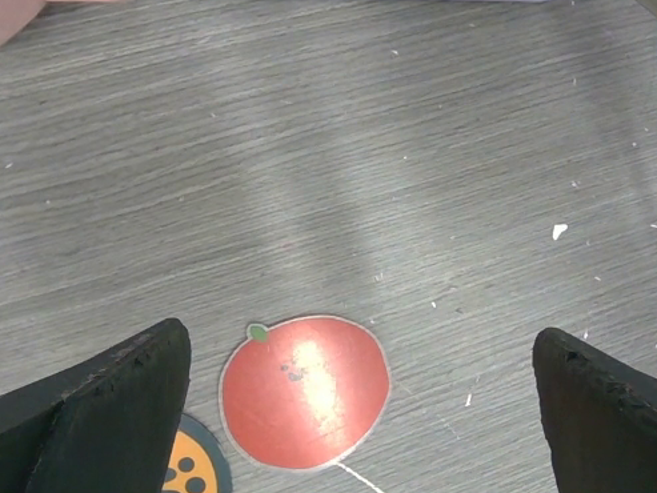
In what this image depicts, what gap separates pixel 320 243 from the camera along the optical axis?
292 mm

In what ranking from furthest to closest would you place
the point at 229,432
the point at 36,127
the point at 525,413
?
the point at 525,413
the point at 229,432
the point at 36,127

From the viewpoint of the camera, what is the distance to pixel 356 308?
0.296 metres

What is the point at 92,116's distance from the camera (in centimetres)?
27.1

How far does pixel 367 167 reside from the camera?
0.962 feet

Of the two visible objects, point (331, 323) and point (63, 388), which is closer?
point (63, 388)

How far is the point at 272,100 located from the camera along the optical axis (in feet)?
0.932

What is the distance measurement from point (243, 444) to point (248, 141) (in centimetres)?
15.0

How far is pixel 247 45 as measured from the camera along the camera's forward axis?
0.921 feet

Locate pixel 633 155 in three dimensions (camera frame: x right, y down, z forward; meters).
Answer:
(0.175, -0.052, 0.318)

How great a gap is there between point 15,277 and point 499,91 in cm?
25.4

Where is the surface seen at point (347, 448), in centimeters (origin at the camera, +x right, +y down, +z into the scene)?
(1.0, 10.7, 29.9)

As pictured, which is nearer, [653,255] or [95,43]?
[95,43]

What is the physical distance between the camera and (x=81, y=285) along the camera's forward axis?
27.4 centimetres

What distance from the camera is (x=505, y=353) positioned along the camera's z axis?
31.2 centimetres

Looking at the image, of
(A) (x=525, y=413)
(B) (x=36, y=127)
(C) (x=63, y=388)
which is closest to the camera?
(C) (x=63, y=388)

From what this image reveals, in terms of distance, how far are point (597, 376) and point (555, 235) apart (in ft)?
0.738

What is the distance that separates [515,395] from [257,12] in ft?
0.791

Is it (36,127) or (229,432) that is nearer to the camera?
(36,127)

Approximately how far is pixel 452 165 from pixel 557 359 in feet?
0.621

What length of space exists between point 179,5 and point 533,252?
218 mm

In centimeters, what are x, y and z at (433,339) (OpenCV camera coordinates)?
(5.7, 5.0, 30.4)

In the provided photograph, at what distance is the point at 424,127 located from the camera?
0.975 feet
